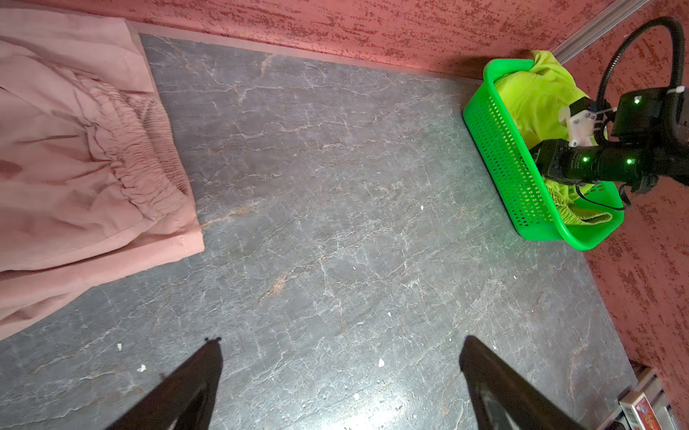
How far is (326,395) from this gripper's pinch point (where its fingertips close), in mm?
249

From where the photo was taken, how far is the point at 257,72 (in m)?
0.381

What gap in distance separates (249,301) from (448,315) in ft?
0.992

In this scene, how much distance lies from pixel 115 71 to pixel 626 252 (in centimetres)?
101.3

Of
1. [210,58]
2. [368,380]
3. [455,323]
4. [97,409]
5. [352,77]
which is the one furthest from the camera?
[352,77]

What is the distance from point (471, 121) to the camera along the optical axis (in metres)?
0.528

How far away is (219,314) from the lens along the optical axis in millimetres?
272

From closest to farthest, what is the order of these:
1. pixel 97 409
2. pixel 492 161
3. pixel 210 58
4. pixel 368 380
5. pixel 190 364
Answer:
pixel 190 364
pixel 97 409
pixel 368 380
pixel 210 58
pixel 492 161

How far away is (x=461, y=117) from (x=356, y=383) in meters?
0.535

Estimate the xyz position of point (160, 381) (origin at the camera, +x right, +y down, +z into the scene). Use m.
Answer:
(-0.179, 0.155, 0.238)

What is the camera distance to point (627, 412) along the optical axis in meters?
0.471

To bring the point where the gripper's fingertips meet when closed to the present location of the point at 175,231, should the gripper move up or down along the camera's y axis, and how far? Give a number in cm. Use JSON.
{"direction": "up", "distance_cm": 3.3}

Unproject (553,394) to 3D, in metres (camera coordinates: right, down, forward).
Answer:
(0.371, 0.297, 0.424)

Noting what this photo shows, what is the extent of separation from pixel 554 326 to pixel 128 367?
67.1cm

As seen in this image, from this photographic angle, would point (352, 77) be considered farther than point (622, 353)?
No

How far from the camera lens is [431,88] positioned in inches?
21.25

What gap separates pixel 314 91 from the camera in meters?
0.413

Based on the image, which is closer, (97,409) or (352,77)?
(97,409)

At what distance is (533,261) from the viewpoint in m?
0.506

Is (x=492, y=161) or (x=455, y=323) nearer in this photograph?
(x=455, y=323)

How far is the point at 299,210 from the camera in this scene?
343 mm

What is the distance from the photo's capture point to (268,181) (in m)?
0.338

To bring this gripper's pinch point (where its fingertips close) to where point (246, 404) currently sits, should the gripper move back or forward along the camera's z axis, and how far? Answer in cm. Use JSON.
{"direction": "forward", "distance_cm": 16.5}

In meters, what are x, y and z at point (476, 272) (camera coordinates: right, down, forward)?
(0.243, 0.099, 0.437)

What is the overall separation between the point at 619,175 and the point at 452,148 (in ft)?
0.827

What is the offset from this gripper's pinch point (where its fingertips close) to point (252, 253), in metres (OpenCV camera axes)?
(-0.112, -0.004, 0.210)

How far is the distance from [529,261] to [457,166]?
0.238 meters
